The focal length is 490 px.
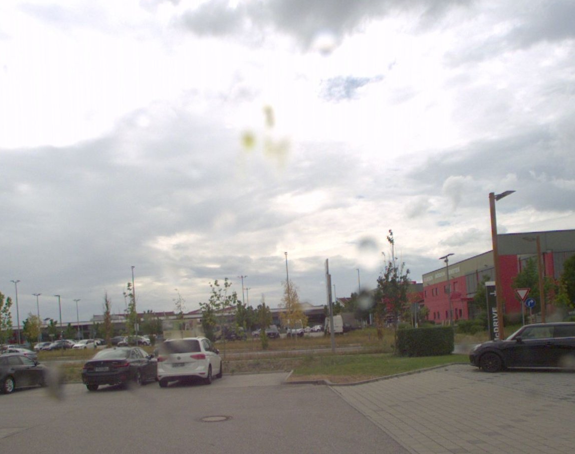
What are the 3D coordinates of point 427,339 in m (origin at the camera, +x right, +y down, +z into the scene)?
(6.71, 5.37, 23.43)

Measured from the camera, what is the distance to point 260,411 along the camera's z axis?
911 centimetres

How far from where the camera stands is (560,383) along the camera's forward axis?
445 inches

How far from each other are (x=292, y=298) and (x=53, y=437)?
46.6 metres

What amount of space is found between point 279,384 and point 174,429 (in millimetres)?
7038

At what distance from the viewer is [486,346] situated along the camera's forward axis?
14997mm

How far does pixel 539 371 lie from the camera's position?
14.3 m

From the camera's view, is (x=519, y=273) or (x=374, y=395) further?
(x=519, y=273)

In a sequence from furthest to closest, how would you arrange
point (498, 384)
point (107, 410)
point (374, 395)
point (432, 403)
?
point (498, 384) → point (374, 395) → point (107, 410) → point (432, 403)

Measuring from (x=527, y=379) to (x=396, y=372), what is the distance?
390 centimetres

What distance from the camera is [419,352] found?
23.3 metres

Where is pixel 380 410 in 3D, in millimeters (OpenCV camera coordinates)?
(1770, 3413, 8905)

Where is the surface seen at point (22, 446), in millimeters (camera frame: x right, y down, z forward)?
(-3933, 3155, 6498)

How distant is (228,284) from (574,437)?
19484 mm

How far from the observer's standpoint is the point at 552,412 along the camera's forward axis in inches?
314

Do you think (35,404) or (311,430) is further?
(35,404)

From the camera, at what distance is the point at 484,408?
8.56 meters

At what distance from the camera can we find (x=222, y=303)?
79.1 feet

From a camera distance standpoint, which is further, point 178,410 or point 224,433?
point 178,410

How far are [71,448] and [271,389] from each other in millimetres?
7185

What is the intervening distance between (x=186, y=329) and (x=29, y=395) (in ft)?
156

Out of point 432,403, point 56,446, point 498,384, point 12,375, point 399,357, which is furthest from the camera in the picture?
point 399,357

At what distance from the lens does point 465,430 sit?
676 centimetres
